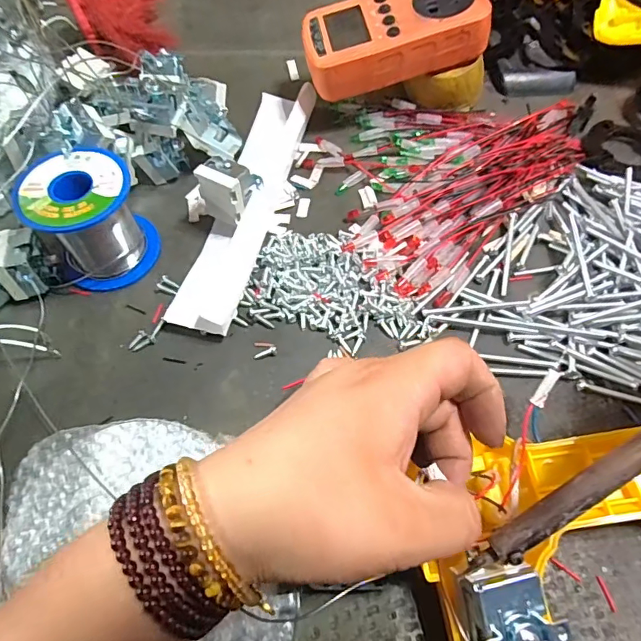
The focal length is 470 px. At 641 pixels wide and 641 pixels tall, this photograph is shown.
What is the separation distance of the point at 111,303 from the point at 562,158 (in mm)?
330

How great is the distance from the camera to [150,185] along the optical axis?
36.0 cm

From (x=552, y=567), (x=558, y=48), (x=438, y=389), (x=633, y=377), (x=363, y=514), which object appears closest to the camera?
(x=363, y=514)

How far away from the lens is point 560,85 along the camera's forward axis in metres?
0.390

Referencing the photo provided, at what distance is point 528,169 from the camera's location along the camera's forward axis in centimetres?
33.2

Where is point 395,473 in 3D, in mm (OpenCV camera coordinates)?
(24, 49, 153)

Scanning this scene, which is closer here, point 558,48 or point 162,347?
point 162,347

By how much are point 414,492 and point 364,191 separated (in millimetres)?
243

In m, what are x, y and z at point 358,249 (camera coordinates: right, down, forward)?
(0.025, -0.047, 0.314)

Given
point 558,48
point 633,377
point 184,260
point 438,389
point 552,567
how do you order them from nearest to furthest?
point 438,389, point 552,567, point 633,377, point 184,260, point 558,48

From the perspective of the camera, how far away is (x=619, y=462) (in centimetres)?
18.0

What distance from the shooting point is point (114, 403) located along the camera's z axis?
0.275 meters

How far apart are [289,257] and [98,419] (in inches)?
5.86

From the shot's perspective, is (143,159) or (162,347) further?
(143,159)

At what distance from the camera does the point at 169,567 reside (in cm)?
13.9

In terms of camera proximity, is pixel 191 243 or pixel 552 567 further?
pixel 191 243

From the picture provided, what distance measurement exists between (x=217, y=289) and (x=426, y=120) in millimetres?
208

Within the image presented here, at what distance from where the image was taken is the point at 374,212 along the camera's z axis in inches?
12.83

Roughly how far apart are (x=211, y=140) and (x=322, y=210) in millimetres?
95

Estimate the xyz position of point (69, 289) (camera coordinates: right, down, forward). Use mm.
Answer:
(-167, -21, 315)

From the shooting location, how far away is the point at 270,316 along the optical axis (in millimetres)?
296

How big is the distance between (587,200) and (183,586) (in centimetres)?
33.0

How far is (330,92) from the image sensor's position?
34.7 centimetres
